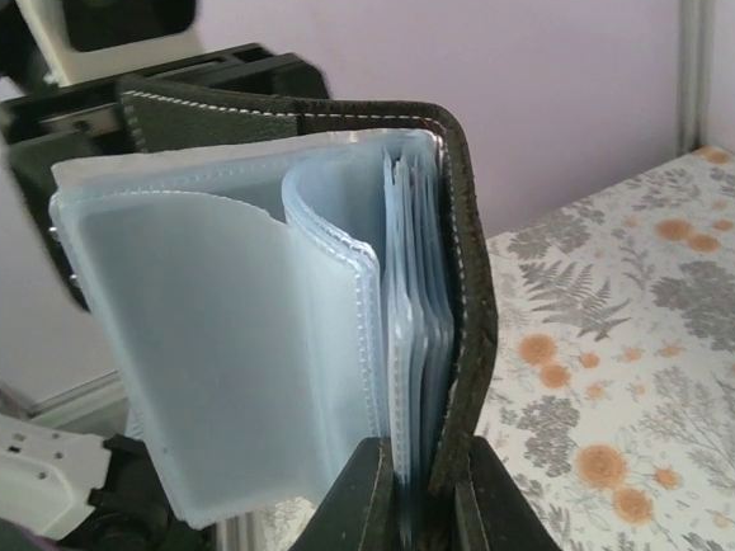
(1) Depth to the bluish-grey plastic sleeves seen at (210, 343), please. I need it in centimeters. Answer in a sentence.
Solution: The range from the camera to the bluish-grey plastic sleeves seen at (210, 343) is 11.9 cm.
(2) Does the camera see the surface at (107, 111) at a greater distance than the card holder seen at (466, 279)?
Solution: yes
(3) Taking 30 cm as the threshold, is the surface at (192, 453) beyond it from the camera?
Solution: no
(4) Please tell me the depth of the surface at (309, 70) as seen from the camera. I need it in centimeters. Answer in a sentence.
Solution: The distance from the camera to the surface at (309, 70) is 20.9 cm.
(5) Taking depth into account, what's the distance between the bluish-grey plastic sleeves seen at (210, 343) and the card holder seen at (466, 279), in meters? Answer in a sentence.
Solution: Measured point to point, the bluish-grey plastic sleeves seen at (210, 343) and the card holder seen at (466, 279) are 0.062 m apart.
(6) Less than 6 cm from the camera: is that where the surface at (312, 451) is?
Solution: no
